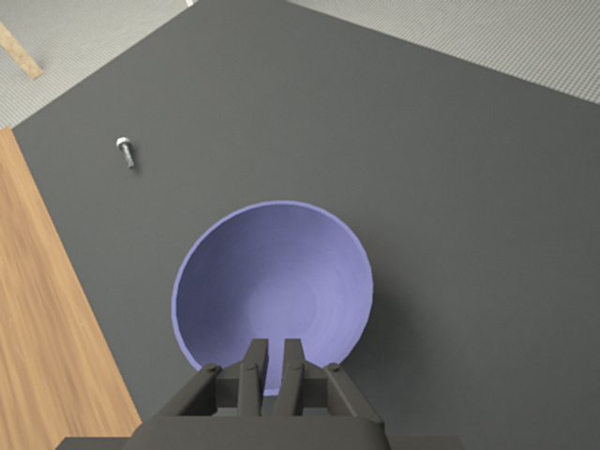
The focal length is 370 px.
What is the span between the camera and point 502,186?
310 millimetres

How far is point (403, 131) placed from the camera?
1.173 ft

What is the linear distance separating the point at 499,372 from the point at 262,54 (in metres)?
0.41

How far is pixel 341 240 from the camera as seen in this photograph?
0.27 metres

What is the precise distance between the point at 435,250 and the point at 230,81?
1.014 feet

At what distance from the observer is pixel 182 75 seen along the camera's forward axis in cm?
46.2

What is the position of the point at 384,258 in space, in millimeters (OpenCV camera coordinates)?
(67, 26, 293)

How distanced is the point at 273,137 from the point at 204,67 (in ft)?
0.54

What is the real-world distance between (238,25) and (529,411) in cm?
52.2

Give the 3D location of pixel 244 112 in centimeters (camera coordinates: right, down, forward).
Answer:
(-6.2, -12.5, 40.9)

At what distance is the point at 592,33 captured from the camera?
1.24 meters

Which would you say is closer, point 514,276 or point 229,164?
point 514,276

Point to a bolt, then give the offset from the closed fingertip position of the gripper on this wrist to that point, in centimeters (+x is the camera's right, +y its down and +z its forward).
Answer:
[126, 148], offset (-17.4, -14.0, 22.0)

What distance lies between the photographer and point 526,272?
270mm

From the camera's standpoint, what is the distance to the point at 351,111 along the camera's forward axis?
1.258 ft

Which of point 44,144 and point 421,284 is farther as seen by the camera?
point 44,144

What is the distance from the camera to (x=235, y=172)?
14.34 inches

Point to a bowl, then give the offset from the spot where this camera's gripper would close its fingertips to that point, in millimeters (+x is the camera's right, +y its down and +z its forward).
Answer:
(273, 288), offset (-10, -9, 117)
